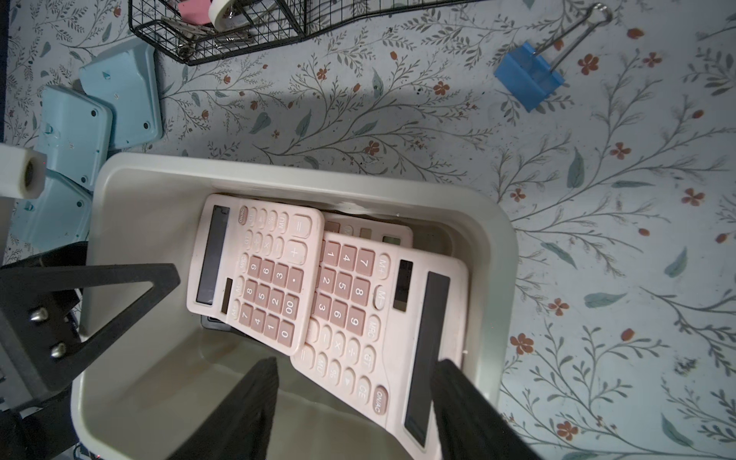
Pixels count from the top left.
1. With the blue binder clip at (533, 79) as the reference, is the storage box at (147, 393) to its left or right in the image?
left
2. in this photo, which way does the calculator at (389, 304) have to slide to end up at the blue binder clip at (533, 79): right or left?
right
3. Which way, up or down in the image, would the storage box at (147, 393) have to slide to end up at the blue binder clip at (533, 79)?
up
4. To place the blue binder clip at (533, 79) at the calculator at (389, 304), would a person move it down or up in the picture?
down
